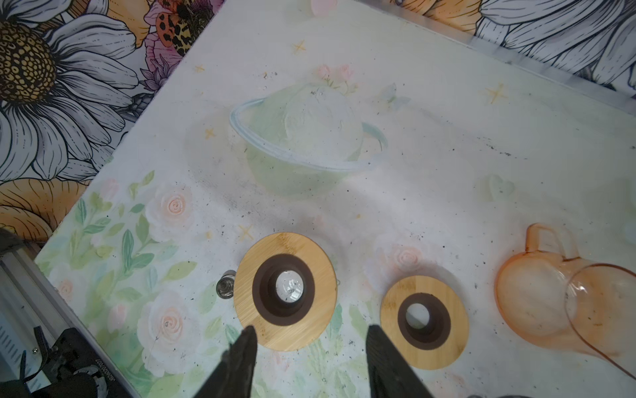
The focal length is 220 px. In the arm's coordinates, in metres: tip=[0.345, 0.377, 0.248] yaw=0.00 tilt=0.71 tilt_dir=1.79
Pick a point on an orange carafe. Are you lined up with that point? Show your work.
Orange carafe: at (566, 299)
Spot straight below the gripper: (331, 298)
Error right in the picture ~ 0.279 m
Error up in the picture ~ -0.011 m
Picture right, in the arm's axes = (cos(yaw), sin(yaw)) = (cos(0.00), sin(0.00)) = (1.000, 0.000)
Picture up, in the arm's axes = (-sin(yaw), cos(yaw)) = (0.000, 1.000)
Move = error right * picture right + error up * picture up = 0.279 * (1.000, 0.000) + (-0.011) * (0.000, 1.000) = (0.279, -0.011) m
Goal = tip + move = (0.345, 0.377) + (0.279, -0.011) = (0.624, 0.366) m
Length of the move = sqrt(0.279**2 + (-0.011)**2) = 0.279 m
Lined up (within 0.02 m)? 0.279 >= 0.02, so no
